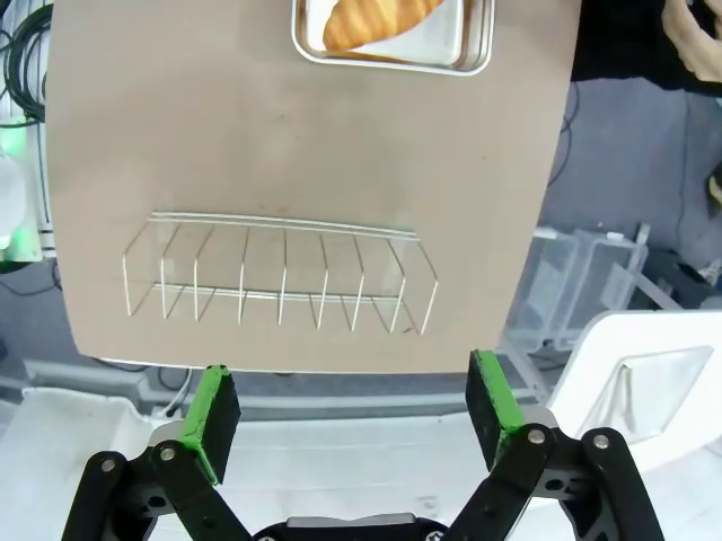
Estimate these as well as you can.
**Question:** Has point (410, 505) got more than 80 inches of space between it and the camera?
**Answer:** nope

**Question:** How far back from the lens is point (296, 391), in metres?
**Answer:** 1.714 metres from the camera.

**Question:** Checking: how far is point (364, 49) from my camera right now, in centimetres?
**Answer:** Estimated at 36.5 centimetres.

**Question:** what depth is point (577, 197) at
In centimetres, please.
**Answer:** Its depth is about 138.9 centimetres.

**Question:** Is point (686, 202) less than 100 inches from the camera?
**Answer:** yep

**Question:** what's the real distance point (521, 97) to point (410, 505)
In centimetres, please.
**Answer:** They're about 151.2 centimetres apart.

